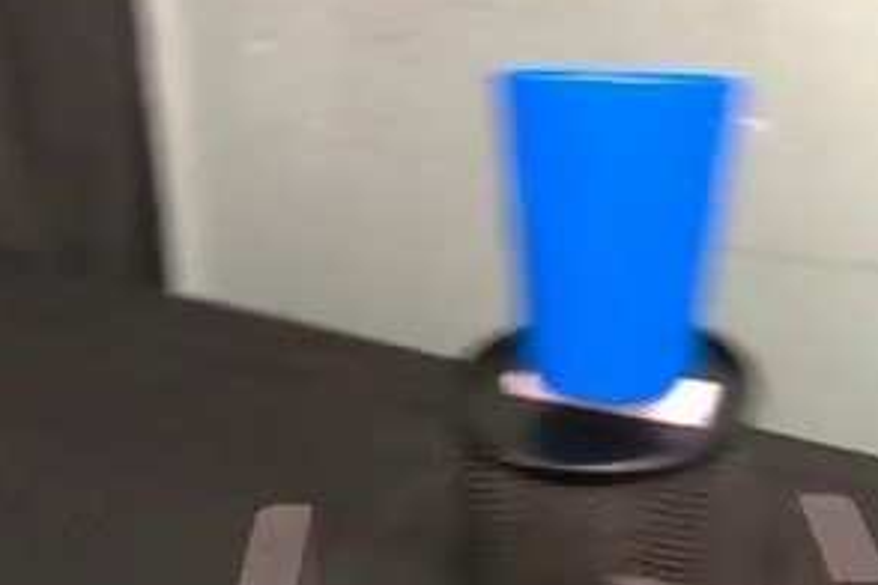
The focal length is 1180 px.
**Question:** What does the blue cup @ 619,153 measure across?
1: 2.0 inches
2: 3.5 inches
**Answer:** 1

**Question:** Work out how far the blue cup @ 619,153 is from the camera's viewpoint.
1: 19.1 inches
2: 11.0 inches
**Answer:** 2

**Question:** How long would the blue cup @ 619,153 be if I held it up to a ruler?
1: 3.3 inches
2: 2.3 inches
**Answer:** 1

